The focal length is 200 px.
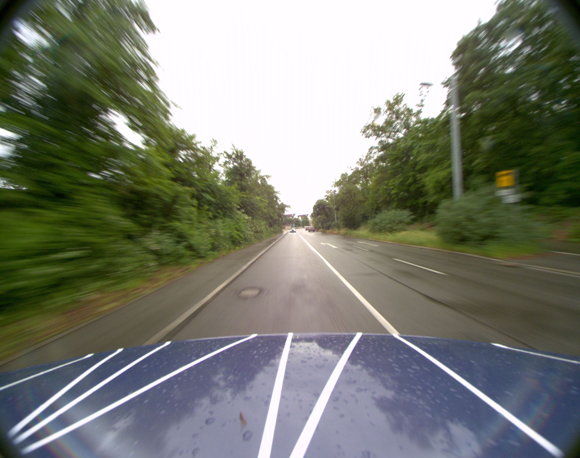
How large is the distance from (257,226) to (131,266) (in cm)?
1779

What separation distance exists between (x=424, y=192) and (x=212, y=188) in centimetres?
2500

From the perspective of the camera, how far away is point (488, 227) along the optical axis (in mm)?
7990

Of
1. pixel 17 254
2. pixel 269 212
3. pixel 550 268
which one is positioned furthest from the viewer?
pixel 269 212

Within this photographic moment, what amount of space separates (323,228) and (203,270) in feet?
153

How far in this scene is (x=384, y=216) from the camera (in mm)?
18442

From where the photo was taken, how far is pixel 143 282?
5.51m

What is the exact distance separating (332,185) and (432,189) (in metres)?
58.8

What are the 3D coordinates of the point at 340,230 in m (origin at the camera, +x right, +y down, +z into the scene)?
(7.96, -0.09, 33.11)

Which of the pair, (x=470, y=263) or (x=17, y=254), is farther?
(x=470, y=263)

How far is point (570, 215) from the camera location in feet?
37.2

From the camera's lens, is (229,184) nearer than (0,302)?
No

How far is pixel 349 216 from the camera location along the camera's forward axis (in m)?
29.3

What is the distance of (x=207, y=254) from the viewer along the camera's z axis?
32.0 ft

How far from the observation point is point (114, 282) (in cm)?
515

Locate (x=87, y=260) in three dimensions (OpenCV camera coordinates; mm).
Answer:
(-4925, 696, 4919)

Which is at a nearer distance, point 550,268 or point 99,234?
point 99,234

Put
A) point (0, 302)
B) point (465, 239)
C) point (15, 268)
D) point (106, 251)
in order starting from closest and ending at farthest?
point (0, 302) < point (15, 268) < point (106, 251) < point (465, 239)

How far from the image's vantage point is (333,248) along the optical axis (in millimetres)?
13114

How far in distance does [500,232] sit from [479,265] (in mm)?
1467

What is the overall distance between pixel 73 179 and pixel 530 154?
23.4 m

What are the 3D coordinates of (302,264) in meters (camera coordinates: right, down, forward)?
(0.44, 1.33, 8.07)

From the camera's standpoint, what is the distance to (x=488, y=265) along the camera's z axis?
7680 millimetres
